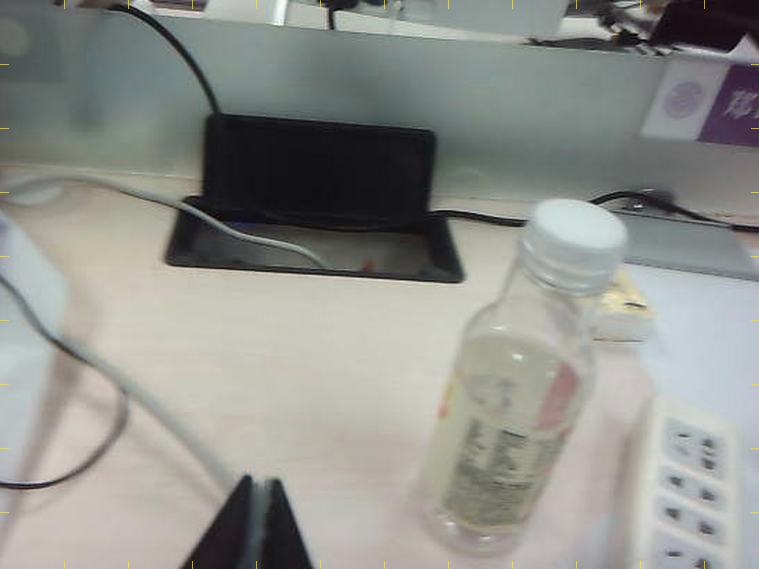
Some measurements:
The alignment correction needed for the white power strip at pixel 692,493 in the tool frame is 21.3 centimeters right and 21.8 centimeters down.
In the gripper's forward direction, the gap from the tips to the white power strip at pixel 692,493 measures 17.8 centimeters.
